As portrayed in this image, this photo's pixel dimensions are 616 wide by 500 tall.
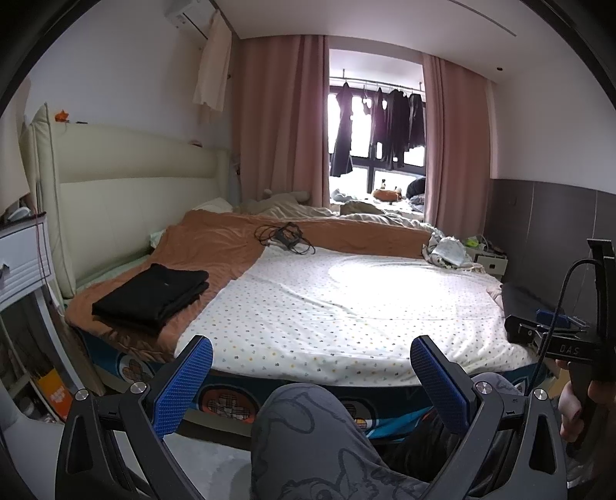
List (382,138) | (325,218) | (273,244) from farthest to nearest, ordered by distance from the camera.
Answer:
(382,138) → (325,218) → (273,244)

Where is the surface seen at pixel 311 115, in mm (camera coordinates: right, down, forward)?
(12, -1289, 1719)

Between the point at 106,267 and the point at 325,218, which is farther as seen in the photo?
the point at 325,218

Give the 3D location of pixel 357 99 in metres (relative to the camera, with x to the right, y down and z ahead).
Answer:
(0.521, -1.832, 2.091)

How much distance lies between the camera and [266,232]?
1.235 meters

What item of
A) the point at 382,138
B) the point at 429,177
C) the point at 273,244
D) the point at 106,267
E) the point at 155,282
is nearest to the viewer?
the point at 155,282

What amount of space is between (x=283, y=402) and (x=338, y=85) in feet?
9.365

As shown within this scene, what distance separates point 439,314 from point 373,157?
8.407ft

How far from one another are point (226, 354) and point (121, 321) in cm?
26.9

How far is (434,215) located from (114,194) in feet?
7.471

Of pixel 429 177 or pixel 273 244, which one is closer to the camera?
pixel 273 244

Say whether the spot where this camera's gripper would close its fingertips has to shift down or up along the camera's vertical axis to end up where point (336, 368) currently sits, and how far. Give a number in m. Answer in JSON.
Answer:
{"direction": "down", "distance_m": 0.158}

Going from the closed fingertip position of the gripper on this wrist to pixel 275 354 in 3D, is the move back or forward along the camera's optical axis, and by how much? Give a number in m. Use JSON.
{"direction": "forward", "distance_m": 0.299}

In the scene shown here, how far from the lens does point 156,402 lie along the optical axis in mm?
64

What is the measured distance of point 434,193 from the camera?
5.929 feet

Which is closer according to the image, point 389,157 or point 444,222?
point 444,222

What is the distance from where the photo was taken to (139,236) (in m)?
0.915

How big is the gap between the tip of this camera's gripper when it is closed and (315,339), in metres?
0.375

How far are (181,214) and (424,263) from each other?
144.8 cm

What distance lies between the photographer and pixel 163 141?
108.4 centimetres

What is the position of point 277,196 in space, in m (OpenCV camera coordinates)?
(-0.277, -0.606, 1.975)

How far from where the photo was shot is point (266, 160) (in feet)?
6.277

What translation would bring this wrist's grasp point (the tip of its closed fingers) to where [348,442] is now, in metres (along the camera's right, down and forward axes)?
(0.051, 0.199, 0.119)

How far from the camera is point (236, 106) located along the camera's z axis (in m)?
1.744

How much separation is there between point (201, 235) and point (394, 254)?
1030 millimetres

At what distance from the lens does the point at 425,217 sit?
193.6 centimetres

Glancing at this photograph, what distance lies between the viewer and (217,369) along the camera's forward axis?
0.408m
